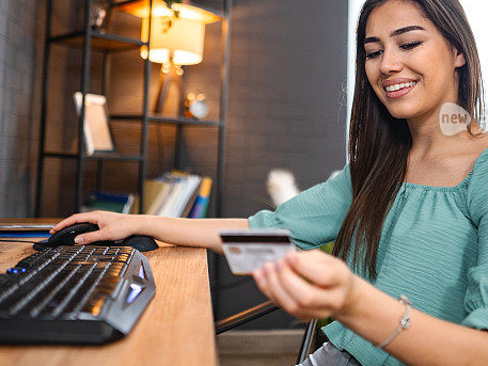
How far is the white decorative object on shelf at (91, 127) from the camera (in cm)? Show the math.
Edge pixels: (81, 92), (92, 155)
Real size ≈ 28.1 cm
Size in the image = √((92 − 81)² + (155 − 92)²) = 64 px
Focal length ≈ 540 px
Distance = focal length × real size ÷ size in the image = 540 × 28.1 ÷ 64 = 237.1 cm
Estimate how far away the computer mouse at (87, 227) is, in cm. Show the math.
Edge pixels: (34, 244), (158, 246)
Real size ≈ 24.3 cm
Size in the image = √((158 − 34)² + (246 − 244)²) = 124 px
Distance = focal length × real size ÷ size in the image = 540 × 24.3 ÷ 124 = 105.8 cm
